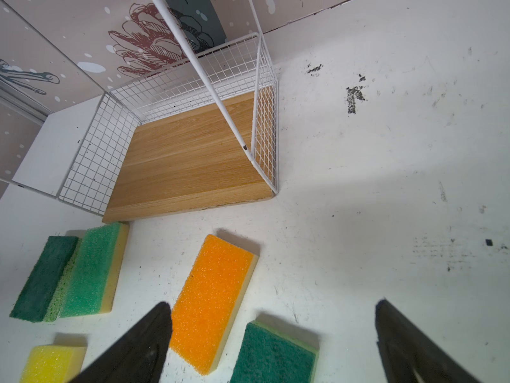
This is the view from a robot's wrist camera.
If the green sponge at (30, 306) were slid sideways to the farther side edge of the photo, which edge would it reach, right or left? -> Right.
If a plate must go to the right of both the green sponge at (30, 306) and the orange sponge at (207, 306) in the image, which one must it go beside, the orange sponge at (207, 306) or the green sponge at (30, 306)? -> The orange sponge.
